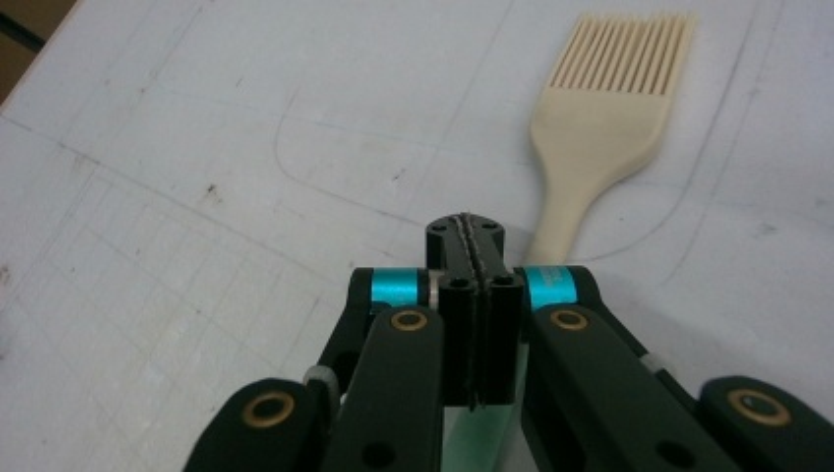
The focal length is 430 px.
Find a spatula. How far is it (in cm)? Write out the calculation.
Pixel: (602, 105)
Opposite edges: (534, 116), (655, 153)
Size in pixels = sqrt((655 - 534)^2 + (153 - 116)^2) = 127 px
Real size: about 3.2 cm
Depth = focal length * real size / size in pixels = 430 * 3.2 / 127 = 10.8 cm
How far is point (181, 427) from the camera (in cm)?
13.4
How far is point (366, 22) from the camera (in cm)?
17.1
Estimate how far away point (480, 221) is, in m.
0.095
